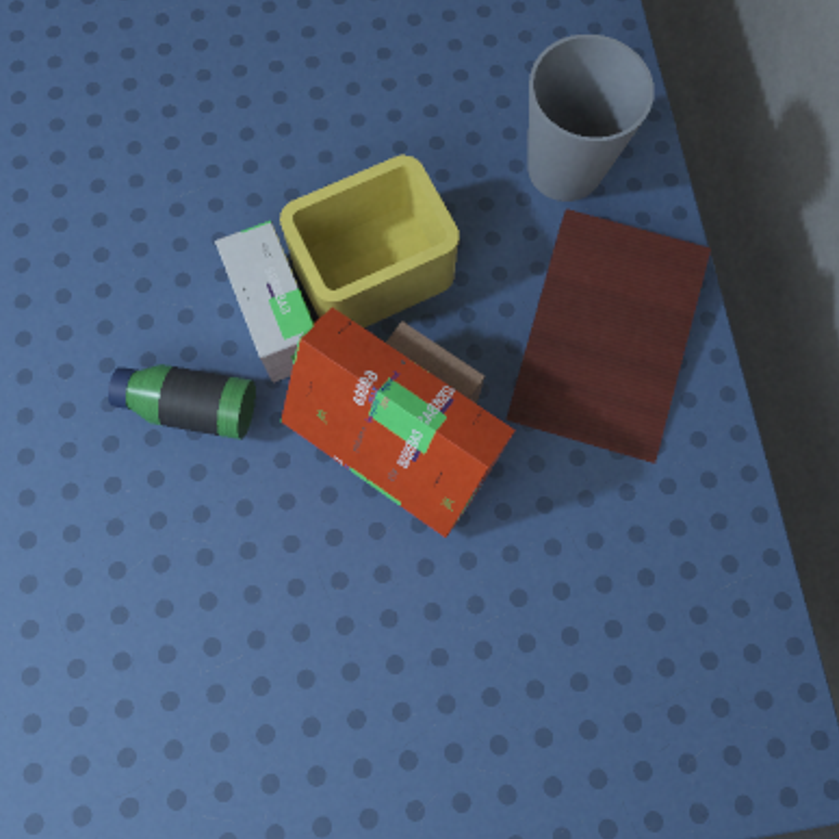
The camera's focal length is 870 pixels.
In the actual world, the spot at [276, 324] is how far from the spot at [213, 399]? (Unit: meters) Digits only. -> 0.071
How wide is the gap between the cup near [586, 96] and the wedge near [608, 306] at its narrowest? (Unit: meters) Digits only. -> 0.018
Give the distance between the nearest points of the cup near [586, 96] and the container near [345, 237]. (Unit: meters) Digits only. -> 0.086
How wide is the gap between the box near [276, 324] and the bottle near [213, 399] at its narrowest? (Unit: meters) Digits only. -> 0.012
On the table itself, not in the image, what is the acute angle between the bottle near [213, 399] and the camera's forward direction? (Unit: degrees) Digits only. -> 82
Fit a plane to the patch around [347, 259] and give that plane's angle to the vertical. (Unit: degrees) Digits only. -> 90
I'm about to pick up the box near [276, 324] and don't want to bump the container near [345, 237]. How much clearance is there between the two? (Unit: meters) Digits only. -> 0.005
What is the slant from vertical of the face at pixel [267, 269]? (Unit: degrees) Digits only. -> 90
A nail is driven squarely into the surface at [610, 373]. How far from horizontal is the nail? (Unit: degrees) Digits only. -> 81
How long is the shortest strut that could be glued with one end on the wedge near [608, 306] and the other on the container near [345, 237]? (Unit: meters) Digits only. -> 0.071
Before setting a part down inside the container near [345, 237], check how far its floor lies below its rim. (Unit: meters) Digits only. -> 0.064
